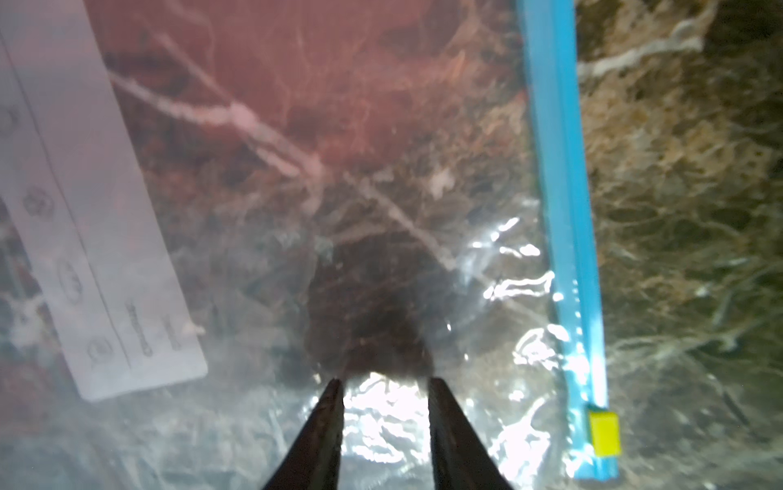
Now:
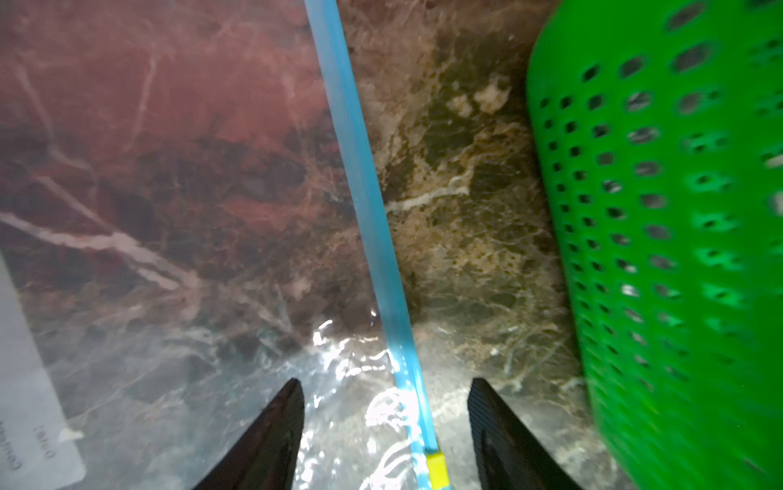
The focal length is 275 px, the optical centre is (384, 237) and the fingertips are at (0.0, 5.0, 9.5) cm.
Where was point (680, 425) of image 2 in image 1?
out of view
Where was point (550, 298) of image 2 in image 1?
out of view
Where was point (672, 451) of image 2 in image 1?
out of view
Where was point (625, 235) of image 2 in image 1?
out of view
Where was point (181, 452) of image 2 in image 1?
[298, 363]
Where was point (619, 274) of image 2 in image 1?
out of view
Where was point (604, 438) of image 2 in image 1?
out of view
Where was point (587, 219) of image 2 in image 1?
out of view
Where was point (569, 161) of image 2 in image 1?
out of view
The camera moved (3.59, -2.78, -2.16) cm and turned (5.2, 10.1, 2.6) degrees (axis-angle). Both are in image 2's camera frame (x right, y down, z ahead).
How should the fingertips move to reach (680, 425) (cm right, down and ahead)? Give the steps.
Same point in image 1: out of view, so can't triangulate
Depth by eye ≈ 7.6 cm
Right of the camera ≈ 8.2 cm
Down from the camera ≈ 4.9 cm
From the fingertips = (right, down, depth) - fingertips = (8.2, 4.9, 7.6) - (0.0, 5.0, 9.5) = (8.2, -0.1, -1.9) cm
Between the fingers? no
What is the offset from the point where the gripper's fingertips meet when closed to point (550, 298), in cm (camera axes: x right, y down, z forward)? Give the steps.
Same point in image 1: out of view, so can't triangulate
Depth by eye ≈ 12.6 cm
Right of the camera ≈ 7.7 cm
Down from the camera ≈ 2.6 cm
From the fingertips = (right, down, depth) - fingertips = (7.7, 2.6, 12.6) - (0.0, 5.0, 9.5) = (7.7, -2.4, 3.1) cm
Between the fingers? no
